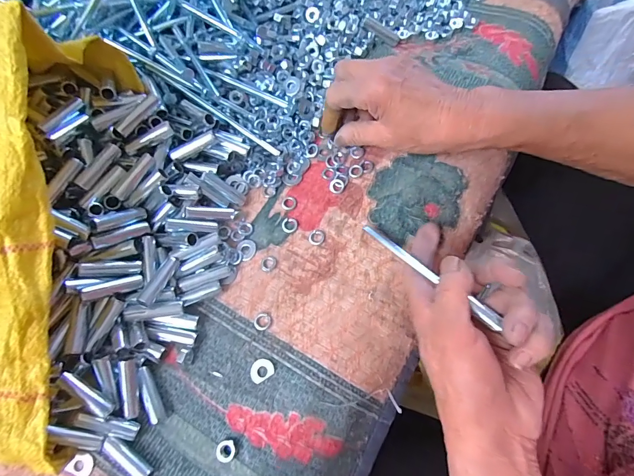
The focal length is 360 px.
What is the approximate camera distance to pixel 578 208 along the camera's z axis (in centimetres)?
43.9

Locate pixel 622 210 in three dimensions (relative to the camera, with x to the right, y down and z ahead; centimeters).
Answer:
(35.0, -3.1, 41.7)

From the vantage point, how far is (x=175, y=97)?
33.1 cm

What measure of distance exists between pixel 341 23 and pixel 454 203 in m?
0.217

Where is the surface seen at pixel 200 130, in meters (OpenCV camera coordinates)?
(-0.103, -0.095, 0.321)

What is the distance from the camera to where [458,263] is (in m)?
0.241

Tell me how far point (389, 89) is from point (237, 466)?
0.297 meters

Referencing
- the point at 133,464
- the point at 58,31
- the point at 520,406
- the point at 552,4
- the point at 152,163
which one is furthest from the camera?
the point at 552,4

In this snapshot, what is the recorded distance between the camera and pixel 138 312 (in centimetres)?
27.7

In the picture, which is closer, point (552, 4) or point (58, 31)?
point (58, 31)

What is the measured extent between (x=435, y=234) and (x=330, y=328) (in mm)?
113

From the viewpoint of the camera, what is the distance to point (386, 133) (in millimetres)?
303

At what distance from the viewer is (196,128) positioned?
322 mm

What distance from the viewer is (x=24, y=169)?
21.9cm

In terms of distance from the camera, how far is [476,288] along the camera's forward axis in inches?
10.42

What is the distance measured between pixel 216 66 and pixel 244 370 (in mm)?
272

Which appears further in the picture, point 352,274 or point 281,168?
point 281,168

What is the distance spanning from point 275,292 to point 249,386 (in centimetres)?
7.4

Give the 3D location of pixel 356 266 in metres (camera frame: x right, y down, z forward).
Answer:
(0.033, 0.023, 0.303)

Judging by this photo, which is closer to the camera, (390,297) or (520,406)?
(520,406)

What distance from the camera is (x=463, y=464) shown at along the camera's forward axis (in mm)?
207

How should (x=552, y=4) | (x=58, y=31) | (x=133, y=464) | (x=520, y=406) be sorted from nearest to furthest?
(x=520, y=406) < (x=133, y=464) < (x=58, y=31) < (x=552, y=4)

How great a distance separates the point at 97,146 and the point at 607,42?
2.175 ft
